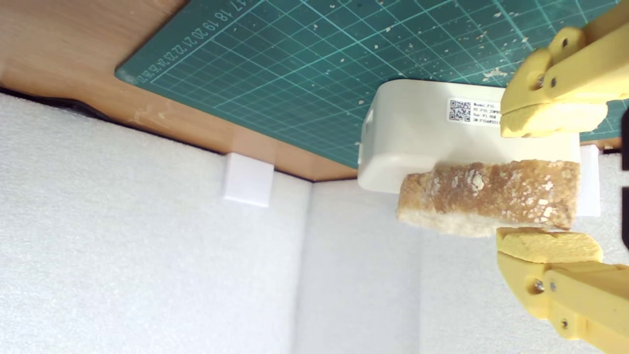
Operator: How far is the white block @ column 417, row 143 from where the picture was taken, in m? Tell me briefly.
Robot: The distance from the camera to the white block @ column 417, row 143 is 0.242 m.
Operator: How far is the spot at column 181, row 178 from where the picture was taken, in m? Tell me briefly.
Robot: The distance from the camera to the spot at column 181, row 178 is 0.467 m.
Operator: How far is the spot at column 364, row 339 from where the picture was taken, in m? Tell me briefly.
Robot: The distance from the camera to the spot at column 364, row 339 is 0.488 m.
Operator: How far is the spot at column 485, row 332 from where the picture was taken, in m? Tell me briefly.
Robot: The distance from the camera to the spot at column 485, row 332 is 0.377 m.
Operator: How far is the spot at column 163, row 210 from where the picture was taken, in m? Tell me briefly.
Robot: The distance from the camera to the spot at column 163, row 210 is 0.451 m.
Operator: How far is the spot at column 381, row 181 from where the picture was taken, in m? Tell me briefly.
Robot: The distance from the camera to the spot at column 381, row 181 is 0.297 m.
